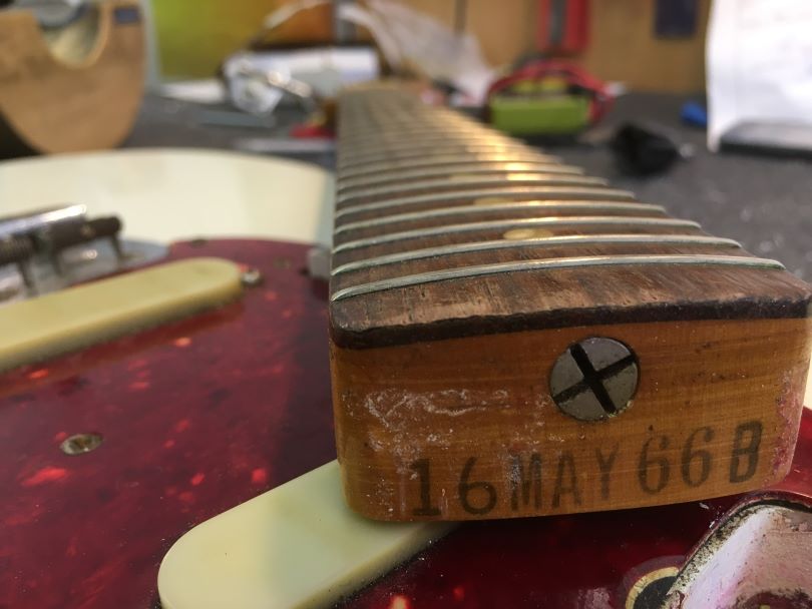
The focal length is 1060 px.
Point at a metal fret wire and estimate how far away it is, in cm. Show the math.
Position in the image: (554, 263)
Endpoints: (330, 299), (779, 263)
Apparent size = √((779 - 330)² + (299 - 263)²) = 450 px
Actual size ≈ 5.4 cm
Distance from the camera = focal length × actual size / apparent size = 1060 × 5.4 / 450 = 12.7 cm
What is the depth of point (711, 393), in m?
0.12
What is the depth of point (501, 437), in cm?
12.0
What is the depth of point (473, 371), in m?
0.12
